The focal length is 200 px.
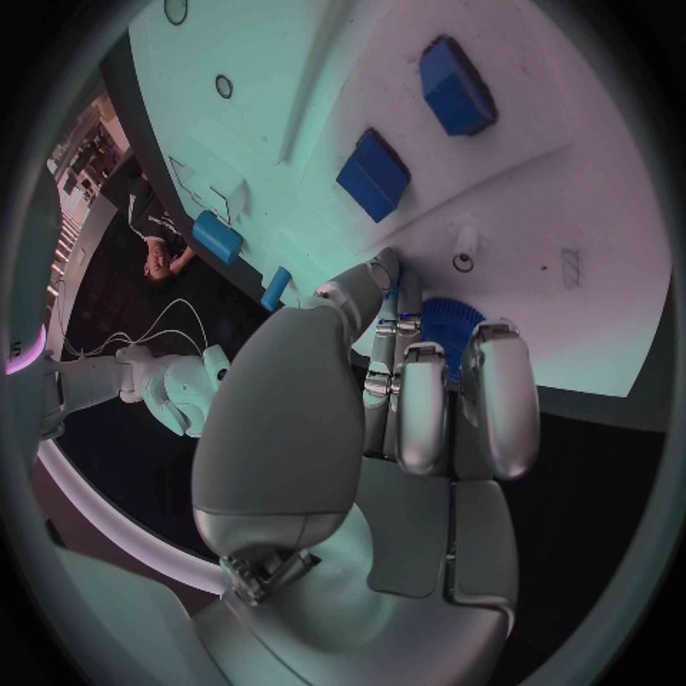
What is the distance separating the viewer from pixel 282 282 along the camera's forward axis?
19.1cm

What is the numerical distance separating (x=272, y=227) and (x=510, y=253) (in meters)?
0.184

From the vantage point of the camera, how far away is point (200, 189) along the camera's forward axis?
11.9 cm

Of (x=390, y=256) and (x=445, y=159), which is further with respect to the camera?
(x=390, y=256)

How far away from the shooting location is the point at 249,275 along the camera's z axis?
35.0 cm

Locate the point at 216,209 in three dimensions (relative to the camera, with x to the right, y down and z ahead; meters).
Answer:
(-0.117, -0.098, 0.135)

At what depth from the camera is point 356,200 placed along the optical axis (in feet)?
0.214

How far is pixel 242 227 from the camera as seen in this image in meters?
0.189

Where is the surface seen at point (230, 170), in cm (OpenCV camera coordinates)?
(-9.0, -10.9, 11.2)

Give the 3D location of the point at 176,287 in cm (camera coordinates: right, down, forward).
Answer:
(-103.2, -27.3, 89.0)

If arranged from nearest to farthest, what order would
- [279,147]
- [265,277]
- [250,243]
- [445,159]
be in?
1. [445,159]
2. [279,147]
3. [250,243]
4. [265,277]

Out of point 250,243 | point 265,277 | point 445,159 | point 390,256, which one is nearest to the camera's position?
point 445,159

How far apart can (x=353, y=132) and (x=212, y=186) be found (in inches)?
4.72

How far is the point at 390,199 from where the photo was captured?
0.060 metres

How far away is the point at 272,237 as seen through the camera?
178 millimetres

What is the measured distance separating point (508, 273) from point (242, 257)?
32.8 cm

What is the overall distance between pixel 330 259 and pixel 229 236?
14.1cm

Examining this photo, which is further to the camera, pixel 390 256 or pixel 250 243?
pixel 250 243

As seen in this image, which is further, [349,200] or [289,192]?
[289,192]

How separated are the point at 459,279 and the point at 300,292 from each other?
0.595 ft

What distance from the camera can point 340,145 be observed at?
0.224ft

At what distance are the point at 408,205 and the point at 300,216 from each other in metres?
0.086

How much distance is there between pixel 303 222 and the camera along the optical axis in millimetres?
134
